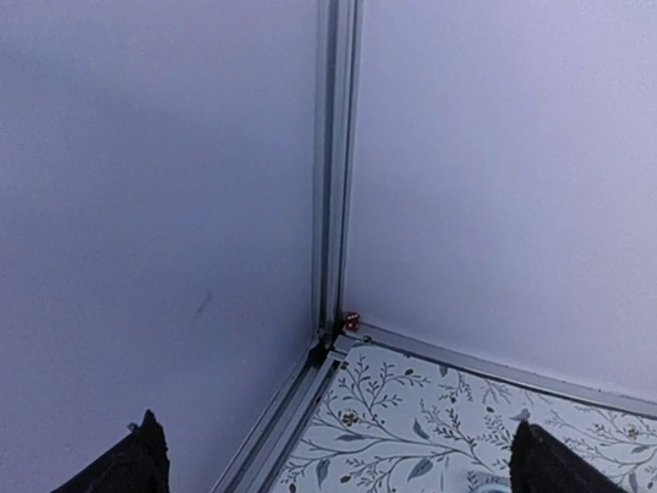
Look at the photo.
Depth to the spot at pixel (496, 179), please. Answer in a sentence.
The spot at pixel (496, 179) appears at a camera distance of 366 mm.
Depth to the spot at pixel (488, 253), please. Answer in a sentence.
The spot at pixel (488, 253) appears at a camera distance of 411 mm.
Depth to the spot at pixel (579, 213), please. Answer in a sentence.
The spot at pixel (579, 213) appears at a camera distance of 346 mm.
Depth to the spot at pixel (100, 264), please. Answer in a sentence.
The spot at pixel (100, 264) appears at a camera distance of 187 mm.
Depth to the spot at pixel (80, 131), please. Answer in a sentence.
The spot at pixel (80, 131) appears at a camera distance of 154 mm.
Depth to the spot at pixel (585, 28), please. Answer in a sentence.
The spot at pixel (585, 28) appears at a camera distance of 261 mm.
